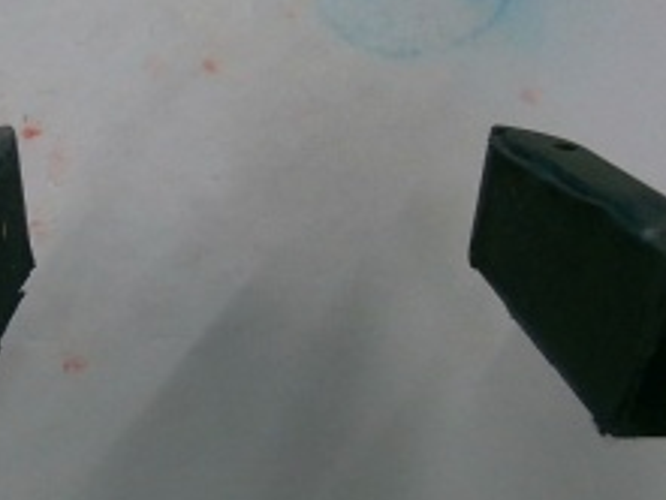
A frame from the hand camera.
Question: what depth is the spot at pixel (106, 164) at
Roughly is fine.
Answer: 14cm

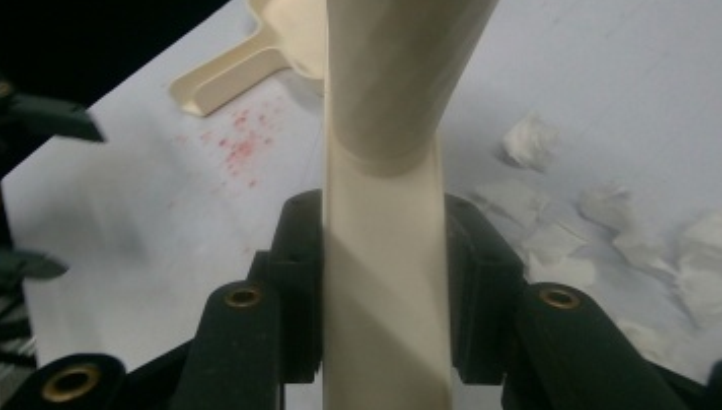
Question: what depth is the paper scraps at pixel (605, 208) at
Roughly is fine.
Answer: 18cm

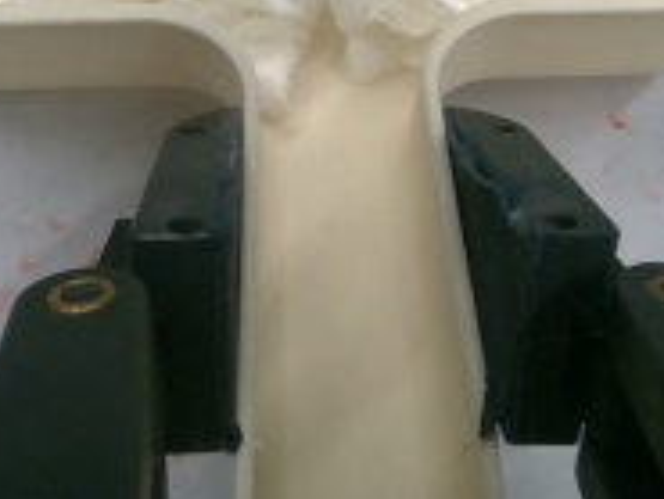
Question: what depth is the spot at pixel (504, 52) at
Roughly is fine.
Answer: 11cm

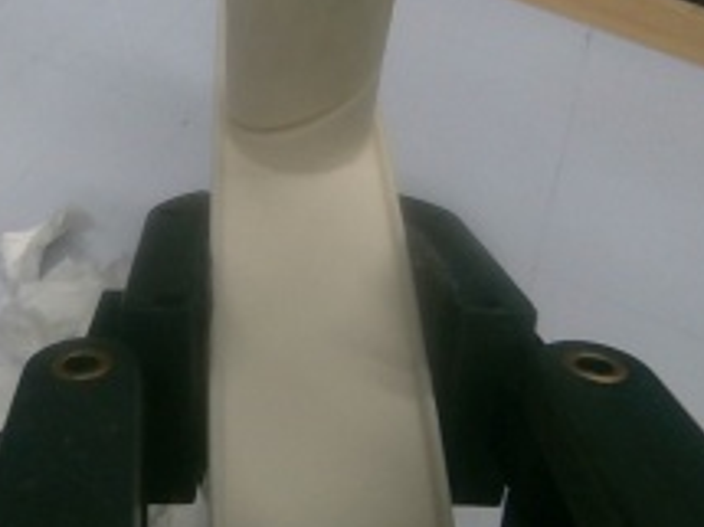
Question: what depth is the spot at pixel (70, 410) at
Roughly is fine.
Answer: 6cm

